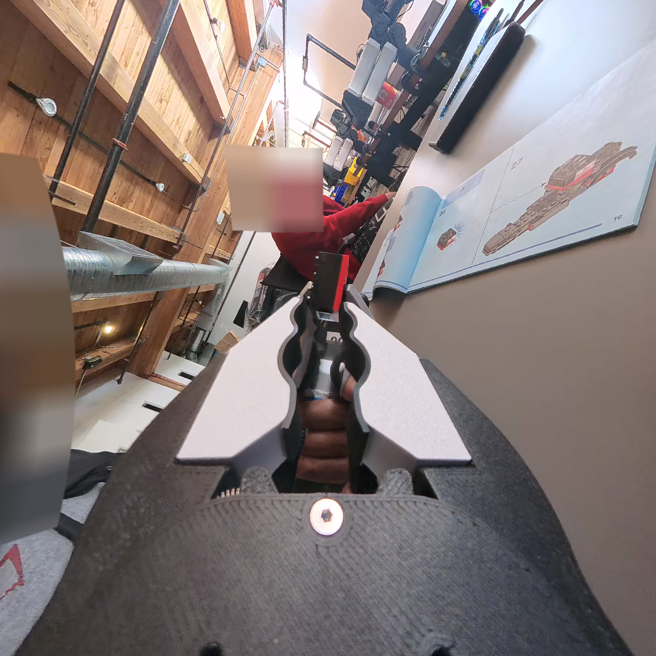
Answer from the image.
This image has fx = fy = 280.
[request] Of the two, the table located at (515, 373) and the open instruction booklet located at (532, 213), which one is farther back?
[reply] the open instruction booklet
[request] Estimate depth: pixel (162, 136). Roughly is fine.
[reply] 3.49 m
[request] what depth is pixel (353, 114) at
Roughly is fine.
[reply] 1.06 m
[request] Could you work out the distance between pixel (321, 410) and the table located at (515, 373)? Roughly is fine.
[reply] 0.13 m
